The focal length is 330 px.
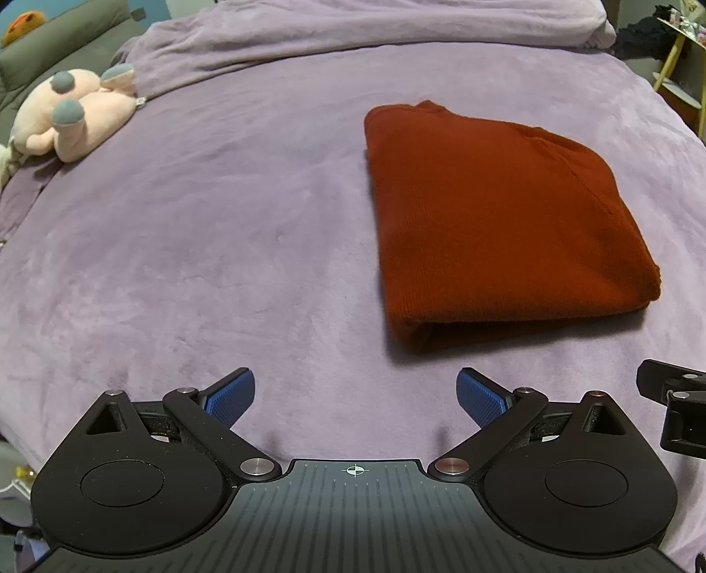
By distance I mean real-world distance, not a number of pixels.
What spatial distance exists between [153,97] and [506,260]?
935 millimetres

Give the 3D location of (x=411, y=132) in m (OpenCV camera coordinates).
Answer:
(0.050, -0.142, 0.267)

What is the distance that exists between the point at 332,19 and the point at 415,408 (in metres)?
0.79

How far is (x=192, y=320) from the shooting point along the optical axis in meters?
0.26

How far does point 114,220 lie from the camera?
1.210 ft

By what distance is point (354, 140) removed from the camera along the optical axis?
0.37 metres

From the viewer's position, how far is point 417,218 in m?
0.21

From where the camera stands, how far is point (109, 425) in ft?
0.23

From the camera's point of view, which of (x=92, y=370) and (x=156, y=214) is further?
(x=156, y=214)

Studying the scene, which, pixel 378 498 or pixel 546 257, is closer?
pixel 378 498

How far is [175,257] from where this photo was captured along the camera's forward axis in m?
0.30

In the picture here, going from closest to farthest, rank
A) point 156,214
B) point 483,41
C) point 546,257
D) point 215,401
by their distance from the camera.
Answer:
1. point 215,401
2. point 546,257
3. point 156,214
4. point 483,41

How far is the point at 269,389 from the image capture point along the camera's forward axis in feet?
0.70

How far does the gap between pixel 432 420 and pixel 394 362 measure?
1.84 inches

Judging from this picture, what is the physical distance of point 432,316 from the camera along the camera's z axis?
0.617 feet

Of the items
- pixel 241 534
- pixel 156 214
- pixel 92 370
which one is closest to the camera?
pixel 241 534

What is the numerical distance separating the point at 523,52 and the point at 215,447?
2.669 ft

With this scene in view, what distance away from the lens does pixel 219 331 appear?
24.8 cm

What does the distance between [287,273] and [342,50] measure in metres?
0.60

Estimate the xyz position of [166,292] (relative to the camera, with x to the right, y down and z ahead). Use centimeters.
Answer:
(-18.1, 0.0, 28.1)

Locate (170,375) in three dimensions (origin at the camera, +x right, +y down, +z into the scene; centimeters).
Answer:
(-15.1, 6.9, 23.6)

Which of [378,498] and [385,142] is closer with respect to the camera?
[378,498]
